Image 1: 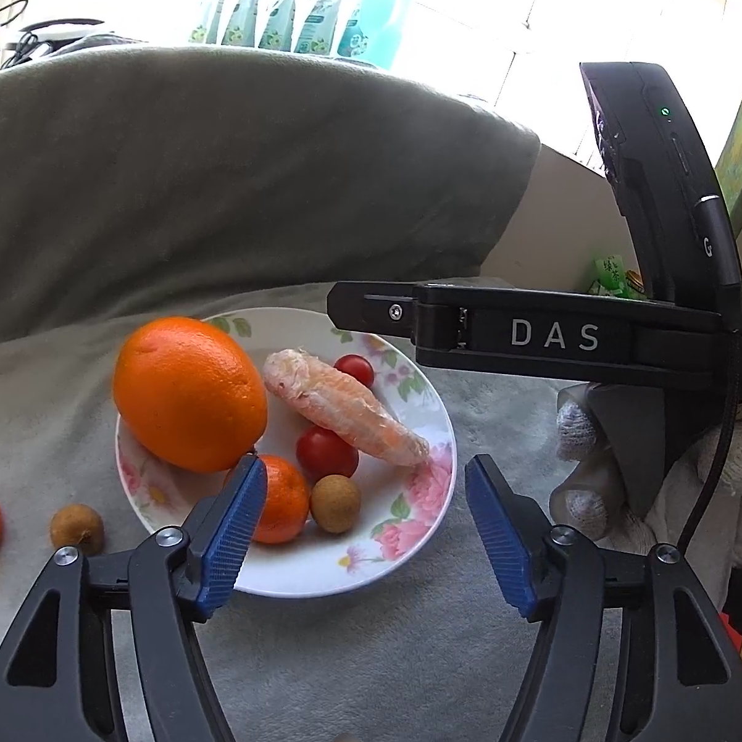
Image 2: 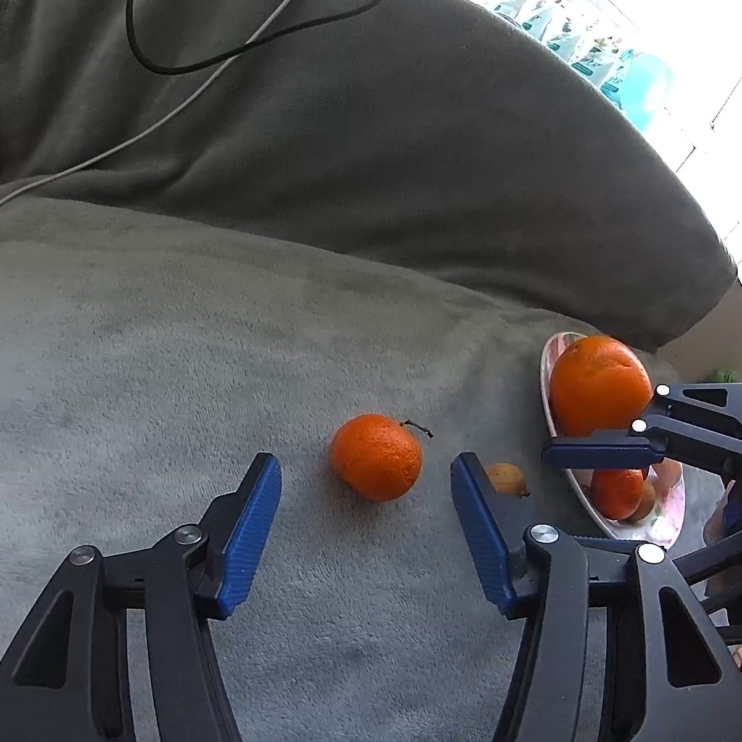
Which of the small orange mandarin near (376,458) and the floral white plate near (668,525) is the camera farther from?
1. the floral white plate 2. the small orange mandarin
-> 1
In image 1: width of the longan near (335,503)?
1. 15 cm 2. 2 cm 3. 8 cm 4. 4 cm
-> 2
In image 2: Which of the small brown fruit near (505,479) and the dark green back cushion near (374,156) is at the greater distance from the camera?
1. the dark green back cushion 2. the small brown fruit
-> 1
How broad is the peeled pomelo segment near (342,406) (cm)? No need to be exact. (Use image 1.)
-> 3 cm
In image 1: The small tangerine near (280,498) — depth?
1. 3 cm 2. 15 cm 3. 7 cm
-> 2
